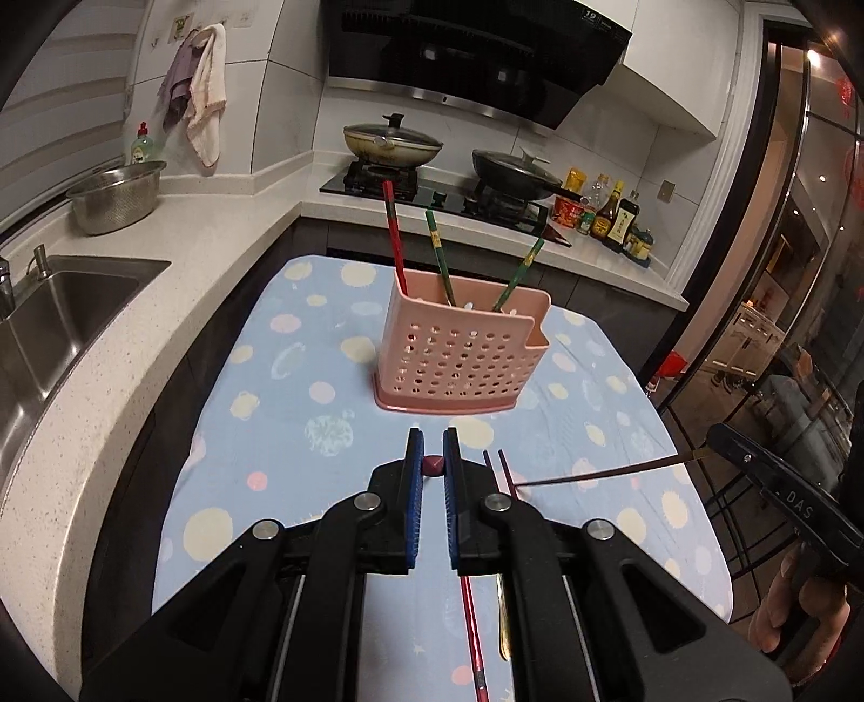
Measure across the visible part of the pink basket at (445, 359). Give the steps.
Actual size ≈ 15.8 cm
Opposite edges: (453, 414), (474, 279)
Apparent size = √((474 − 453)² + (414 − 279)²) = 137 px
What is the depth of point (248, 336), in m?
0.394
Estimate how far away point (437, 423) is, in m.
0.373
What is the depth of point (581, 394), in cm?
48.4
